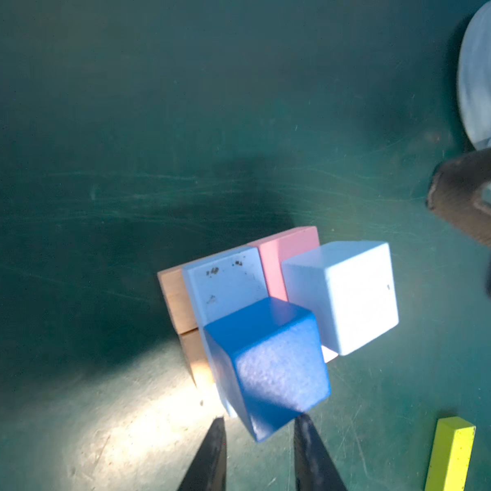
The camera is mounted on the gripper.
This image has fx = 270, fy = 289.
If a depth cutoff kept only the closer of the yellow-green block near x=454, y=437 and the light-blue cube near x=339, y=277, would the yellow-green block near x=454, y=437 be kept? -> No
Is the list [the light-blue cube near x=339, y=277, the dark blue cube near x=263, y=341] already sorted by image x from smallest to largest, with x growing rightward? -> No
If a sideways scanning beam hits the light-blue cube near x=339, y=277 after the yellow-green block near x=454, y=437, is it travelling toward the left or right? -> Left
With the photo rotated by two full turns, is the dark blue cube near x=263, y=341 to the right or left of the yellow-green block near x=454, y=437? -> Left
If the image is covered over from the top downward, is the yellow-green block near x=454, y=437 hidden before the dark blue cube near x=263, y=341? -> No
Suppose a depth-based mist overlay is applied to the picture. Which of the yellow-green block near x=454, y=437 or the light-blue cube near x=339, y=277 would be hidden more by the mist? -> The yellow-green block
